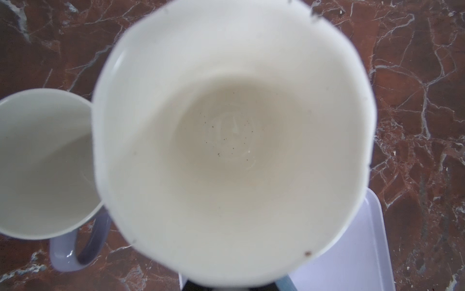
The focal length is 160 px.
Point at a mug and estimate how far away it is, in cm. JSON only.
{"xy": [55, 153], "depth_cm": 15.1}
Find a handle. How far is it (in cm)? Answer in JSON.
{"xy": [66, 262], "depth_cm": 11.6}
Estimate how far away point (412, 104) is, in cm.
25.9
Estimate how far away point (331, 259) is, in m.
0.22
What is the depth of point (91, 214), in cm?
10.6
